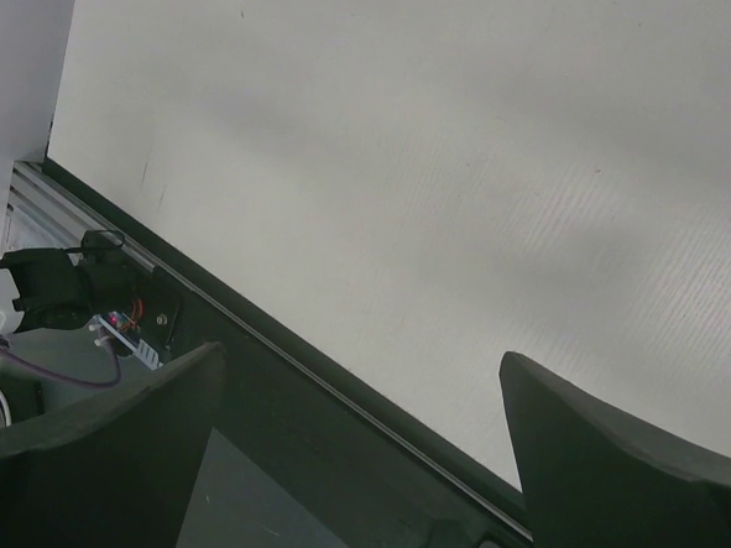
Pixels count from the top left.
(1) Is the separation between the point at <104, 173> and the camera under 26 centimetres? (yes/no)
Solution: no
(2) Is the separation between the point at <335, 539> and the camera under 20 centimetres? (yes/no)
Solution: no
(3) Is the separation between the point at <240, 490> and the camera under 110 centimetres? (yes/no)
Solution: yes
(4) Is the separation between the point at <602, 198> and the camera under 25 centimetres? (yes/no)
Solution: no
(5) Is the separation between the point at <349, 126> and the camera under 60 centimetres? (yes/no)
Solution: yes
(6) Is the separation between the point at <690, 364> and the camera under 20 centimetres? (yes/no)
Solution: no
